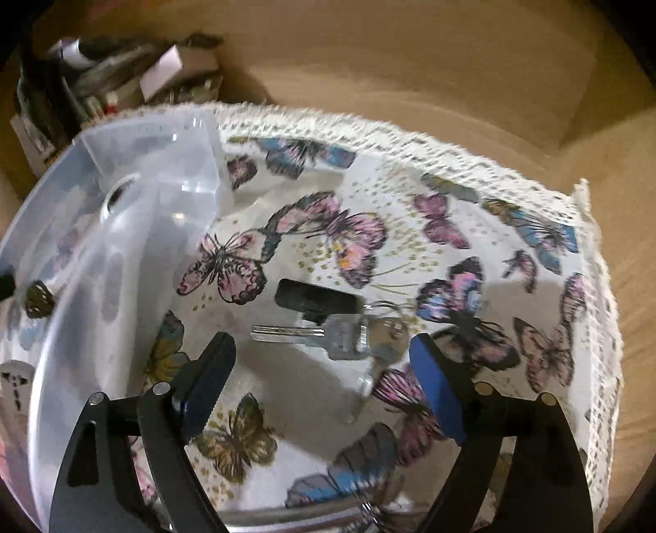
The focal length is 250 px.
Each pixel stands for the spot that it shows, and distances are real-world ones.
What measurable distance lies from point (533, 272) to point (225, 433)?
0.766 ft

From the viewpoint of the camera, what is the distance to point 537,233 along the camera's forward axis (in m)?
0.16

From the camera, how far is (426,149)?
18.8cm

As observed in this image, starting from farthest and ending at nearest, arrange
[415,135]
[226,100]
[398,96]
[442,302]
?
1. [226,100]
2. [398,96]
3. [415,135]
4. [442,302]

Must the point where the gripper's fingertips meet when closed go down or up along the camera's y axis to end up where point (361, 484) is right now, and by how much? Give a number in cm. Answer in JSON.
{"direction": "down", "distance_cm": 6.5}

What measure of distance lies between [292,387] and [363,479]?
0.06 m

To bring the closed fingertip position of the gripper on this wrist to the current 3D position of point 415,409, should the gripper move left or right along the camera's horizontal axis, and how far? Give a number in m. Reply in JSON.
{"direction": "right", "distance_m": 0.047}

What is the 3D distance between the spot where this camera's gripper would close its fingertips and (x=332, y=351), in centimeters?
1.3

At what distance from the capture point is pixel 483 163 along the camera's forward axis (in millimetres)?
179

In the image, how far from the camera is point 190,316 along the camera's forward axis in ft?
0.42

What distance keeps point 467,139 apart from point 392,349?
0.848 ft

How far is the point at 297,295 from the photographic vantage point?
0.454ft

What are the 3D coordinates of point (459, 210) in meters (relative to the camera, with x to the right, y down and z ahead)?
(0.109, -0.048, 0.174)

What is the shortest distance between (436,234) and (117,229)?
211mm

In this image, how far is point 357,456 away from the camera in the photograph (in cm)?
9.7

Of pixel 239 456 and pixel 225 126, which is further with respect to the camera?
pixel 225 126

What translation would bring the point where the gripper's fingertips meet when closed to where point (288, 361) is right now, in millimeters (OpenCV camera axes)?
(-18, 8, -9)

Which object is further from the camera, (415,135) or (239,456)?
(415,135)

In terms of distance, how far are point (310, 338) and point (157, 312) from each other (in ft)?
0.31

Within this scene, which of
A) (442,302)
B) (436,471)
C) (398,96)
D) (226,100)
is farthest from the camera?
(226,100)

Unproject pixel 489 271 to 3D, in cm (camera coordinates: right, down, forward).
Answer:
(11.7, 0.0, 14.8)

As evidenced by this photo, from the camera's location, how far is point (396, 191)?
17.7cm

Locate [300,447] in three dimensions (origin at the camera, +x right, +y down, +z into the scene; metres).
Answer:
(-0.010, 0.083, 0.099)

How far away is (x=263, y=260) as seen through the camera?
149 millimetres

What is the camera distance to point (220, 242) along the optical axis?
0.15 meters

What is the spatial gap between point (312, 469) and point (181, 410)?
72mm
